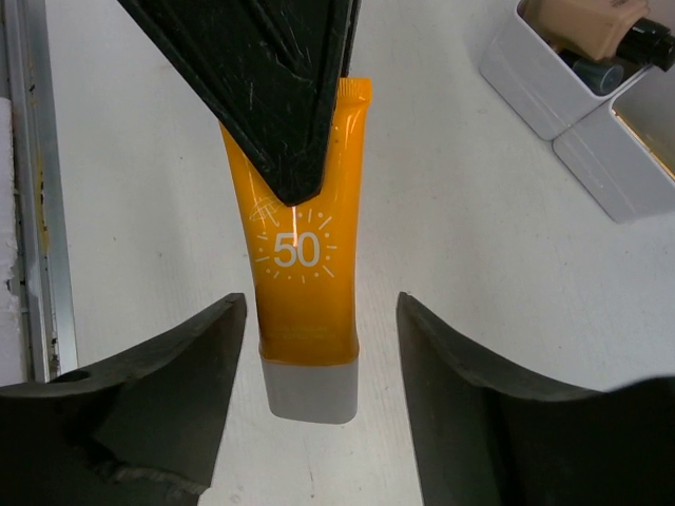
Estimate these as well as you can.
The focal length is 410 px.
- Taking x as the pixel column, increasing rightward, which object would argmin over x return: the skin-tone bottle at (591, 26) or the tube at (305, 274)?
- The tube.
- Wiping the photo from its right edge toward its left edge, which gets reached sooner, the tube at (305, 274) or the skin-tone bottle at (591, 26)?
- The skin-tone bottle.
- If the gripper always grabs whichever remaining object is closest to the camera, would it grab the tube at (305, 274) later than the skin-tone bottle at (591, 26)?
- No.
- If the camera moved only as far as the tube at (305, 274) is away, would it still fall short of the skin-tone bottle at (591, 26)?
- Yes.
